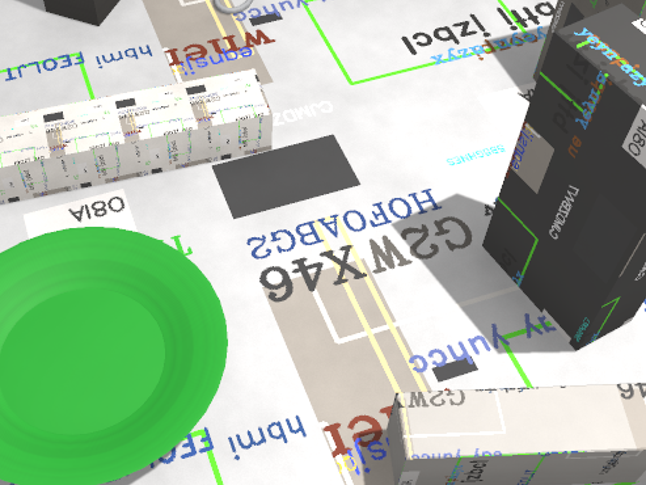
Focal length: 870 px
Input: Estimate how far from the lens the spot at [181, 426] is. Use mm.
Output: I'd estimate 483mm.
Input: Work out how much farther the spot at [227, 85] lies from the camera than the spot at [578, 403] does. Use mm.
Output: 148mm more distance.
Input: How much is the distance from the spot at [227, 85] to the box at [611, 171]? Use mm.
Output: That's roughly 282mm.
